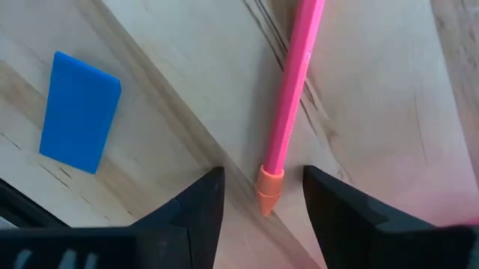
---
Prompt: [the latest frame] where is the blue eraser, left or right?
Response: left

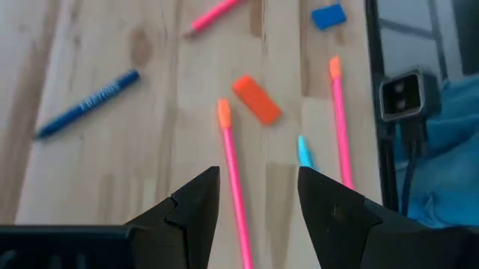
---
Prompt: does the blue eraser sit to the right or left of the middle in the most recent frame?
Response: right

